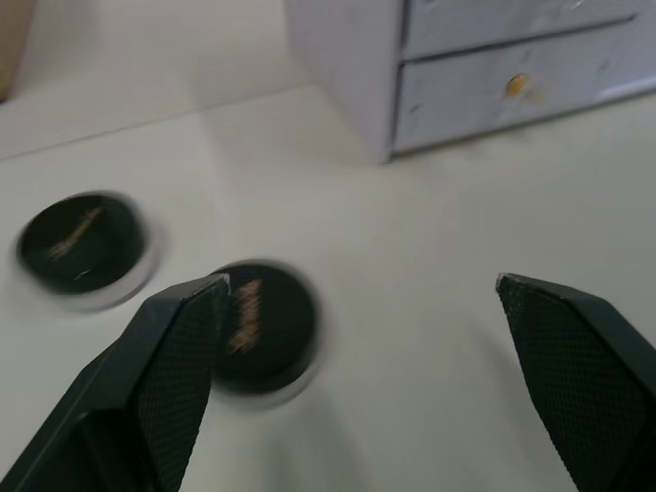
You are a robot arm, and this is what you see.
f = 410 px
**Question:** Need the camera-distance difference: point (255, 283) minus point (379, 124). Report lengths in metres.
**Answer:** -0.069 m

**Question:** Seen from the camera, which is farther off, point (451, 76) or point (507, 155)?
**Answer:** Point (507, 155)

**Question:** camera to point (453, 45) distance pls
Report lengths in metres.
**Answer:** 0.187 m

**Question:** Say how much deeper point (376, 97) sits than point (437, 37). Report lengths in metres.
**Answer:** 0.028 m

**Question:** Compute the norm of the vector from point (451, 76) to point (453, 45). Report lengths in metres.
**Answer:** 0.015 m

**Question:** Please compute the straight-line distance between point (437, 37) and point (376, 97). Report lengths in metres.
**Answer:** 0.041 m

